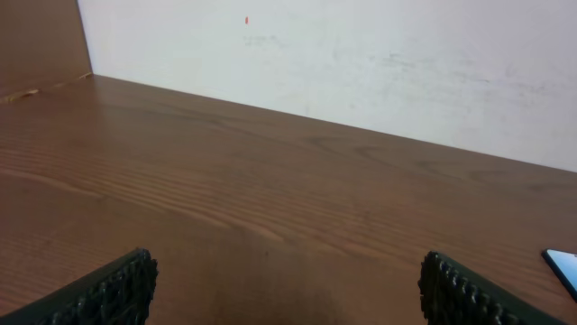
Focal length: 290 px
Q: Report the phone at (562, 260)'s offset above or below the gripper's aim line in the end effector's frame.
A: Move the gripper 18.6 centimetres down.
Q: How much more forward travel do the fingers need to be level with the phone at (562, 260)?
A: Still 19.1 centimetres.
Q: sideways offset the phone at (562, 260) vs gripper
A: I'd say 32.5 centimetres to the right.
